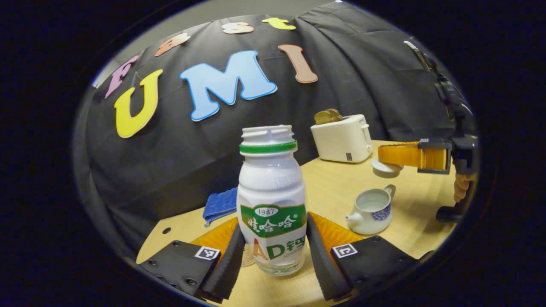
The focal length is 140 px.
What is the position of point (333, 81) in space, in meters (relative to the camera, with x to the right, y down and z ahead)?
(0.316, -0.459, 0.570)

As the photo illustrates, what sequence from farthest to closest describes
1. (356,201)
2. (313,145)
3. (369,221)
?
1. (313,145)
2. (356,201)
3. (369,221)

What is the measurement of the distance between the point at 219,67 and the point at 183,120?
0.991ft

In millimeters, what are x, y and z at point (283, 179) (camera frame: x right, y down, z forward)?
(6, 16, 84)

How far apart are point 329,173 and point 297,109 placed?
0.333 m

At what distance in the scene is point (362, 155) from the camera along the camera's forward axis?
39.3cm

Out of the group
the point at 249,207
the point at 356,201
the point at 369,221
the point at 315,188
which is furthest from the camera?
the point at 315,188

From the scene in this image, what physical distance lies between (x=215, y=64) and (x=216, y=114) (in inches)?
11.24

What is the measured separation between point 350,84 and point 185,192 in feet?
3.400

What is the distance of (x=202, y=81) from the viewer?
43.3 cm

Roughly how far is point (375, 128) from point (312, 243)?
767 mm

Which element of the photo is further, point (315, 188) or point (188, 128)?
point (188, 128)

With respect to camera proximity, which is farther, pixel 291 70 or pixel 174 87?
pixel 291 70

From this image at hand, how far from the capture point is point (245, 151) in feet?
0.288

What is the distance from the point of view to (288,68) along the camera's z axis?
1.688ft

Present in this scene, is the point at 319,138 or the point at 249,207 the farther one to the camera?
the point at 319,138

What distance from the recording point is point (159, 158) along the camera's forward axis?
1.440 ft

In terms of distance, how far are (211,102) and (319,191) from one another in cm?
52.5

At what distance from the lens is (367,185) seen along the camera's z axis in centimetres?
28.2

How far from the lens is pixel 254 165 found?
0.088m

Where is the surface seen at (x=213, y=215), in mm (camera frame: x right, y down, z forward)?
(-204, 225, 391)

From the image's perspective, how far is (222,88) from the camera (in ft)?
1.505

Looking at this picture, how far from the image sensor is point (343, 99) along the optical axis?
1.953 feet
